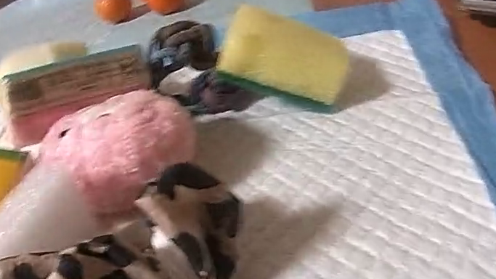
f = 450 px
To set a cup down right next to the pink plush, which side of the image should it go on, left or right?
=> Left.
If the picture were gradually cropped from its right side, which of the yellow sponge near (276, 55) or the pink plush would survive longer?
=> The pink plush.
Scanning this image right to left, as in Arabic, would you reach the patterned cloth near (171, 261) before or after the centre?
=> After.
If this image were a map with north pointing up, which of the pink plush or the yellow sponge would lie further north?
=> The yellow sponge.
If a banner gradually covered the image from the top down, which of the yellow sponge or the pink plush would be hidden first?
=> The yellow sponge.
